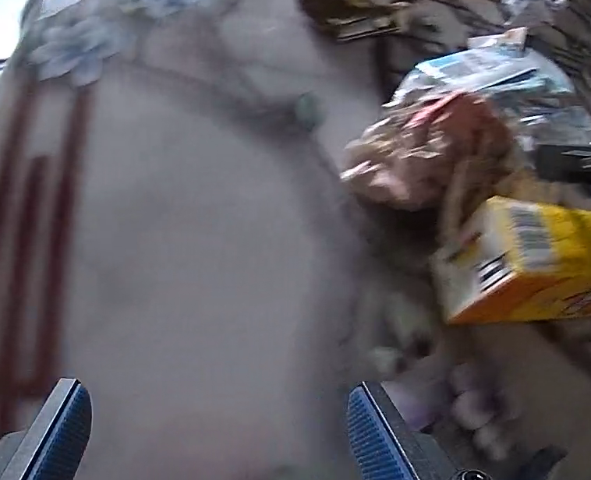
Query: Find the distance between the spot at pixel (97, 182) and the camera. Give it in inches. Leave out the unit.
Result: 8.4
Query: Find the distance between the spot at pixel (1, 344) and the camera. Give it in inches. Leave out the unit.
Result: 6.5
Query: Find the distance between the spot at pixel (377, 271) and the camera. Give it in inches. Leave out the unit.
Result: 9.0
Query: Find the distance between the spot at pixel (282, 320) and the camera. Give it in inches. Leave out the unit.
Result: 8.0
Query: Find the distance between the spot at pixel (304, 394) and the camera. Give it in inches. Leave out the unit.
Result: 7.4
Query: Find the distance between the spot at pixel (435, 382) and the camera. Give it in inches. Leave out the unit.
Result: 8.1
